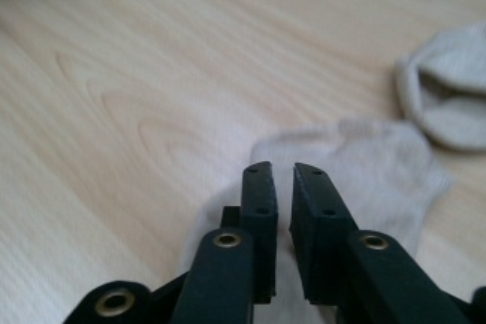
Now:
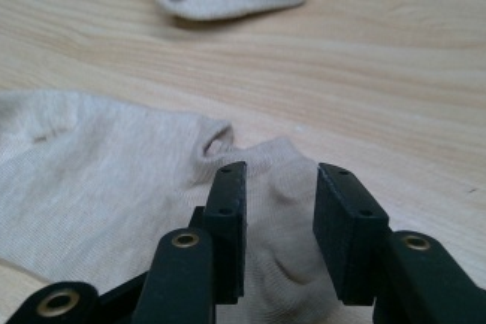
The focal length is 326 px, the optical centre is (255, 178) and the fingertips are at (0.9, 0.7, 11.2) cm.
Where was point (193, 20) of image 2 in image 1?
[448, 146]
